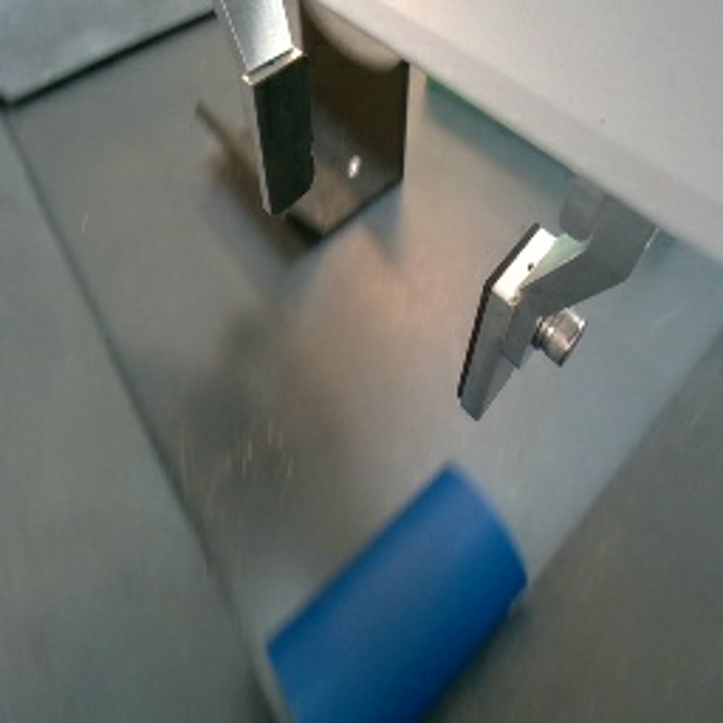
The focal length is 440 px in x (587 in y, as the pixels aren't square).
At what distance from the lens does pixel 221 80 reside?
412 millimetres

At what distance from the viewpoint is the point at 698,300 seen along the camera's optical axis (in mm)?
279

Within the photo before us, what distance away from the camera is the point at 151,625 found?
0.562 ft

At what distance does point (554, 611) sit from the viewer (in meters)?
0.182

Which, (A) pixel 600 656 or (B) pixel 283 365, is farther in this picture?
(B) pixel 283 365

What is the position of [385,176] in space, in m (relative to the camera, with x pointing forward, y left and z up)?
(0.331, -0.024, 0.104)

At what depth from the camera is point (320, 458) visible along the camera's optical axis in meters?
0.239

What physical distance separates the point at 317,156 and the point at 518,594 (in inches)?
10.61

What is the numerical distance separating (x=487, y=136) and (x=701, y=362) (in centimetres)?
20.0

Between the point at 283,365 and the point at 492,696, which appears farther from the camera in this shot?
the point at 283,365

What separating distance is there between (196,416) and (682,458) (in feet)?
0.817

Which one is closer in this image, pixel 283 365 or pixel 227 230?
pixel 283 365

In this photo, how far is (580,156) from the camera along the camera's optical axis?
0.066 metres

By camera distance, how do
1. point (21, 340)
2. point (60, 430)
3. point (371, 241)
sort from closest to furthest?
point (60, 430) → point (21, 340) → point (371, 241)

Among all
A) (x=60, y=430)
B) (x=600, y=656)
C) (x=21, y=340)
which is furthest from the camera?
(x=21, y=340)

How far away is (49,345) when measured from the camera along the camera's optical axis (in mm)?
237

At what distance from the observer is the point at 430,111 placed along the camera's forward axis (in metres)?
0.380

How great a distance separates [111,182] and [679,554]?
404 millimetres

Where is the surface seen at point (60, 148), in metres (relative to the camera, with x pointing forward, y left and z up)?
(0.374, 0.250, 0.137)

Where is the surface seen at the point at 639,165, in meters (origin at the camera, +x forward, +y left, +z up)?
(0.060, -0.040, 0.020)

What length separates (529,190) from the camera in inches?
13.02

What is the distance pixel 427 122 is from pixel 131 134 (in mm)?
256

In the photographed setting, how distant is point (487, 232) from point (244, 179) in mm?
189
